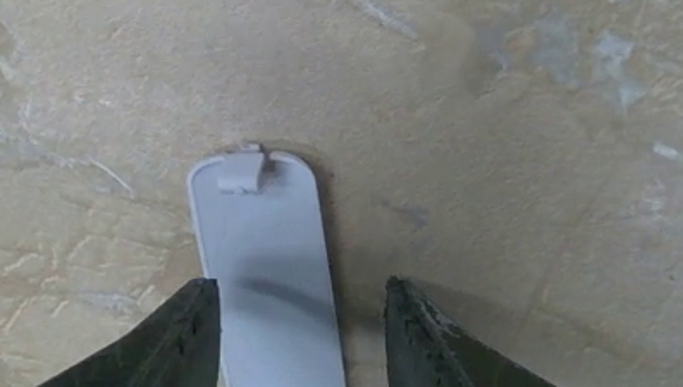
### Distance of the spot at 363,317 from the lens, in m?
0.158 m from the camera.

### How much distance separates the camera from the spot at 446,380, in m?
That's 0.092 m.

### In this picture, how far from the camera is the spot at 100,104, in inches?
The spot at 100,104 sits about 6.0 in away.

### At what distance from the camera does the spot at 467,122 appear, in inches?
Roughly 5.4 in.

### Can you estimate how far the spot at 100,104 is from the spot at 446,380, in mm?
approx 96 mm

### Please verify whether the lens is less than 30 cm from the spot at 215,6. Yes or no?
Yes

